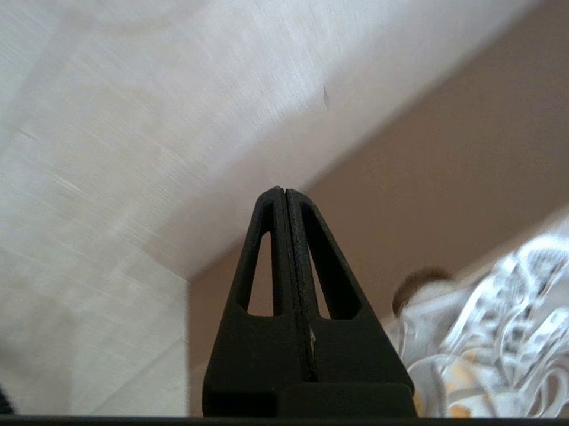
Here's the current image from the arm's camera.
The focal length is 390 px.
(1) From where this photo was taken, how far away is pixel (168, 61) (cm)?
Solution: 20.4cm.
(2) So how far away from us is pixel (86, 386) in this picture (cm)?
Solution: 35.9cm.
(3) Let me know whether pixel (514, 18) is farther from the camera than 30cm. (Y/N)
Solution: N.
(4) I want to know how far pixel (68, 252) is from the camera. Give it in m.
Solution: 0.263m.
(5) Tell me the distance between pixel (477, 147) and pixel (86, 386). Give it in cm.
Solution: 38.8cm.
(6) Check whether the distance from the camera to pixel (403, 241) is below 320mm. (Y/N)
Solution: Y.
